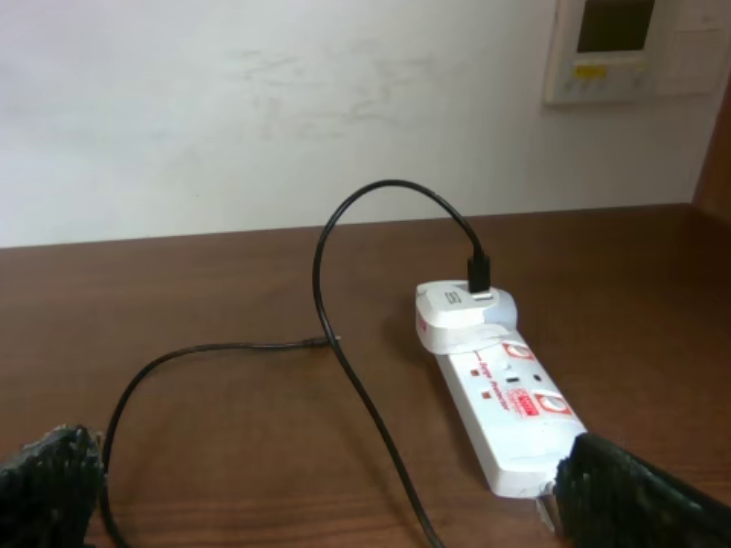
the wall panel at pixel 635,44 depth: 58.6 centimetres
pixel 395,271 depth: 52.8 centimetres
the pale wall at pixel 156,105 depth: 53.2 centimetres
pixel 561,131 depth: 63.3 centimetres
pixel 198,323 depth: 43.9 centimetres
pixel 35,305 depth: 46.4 centimetres
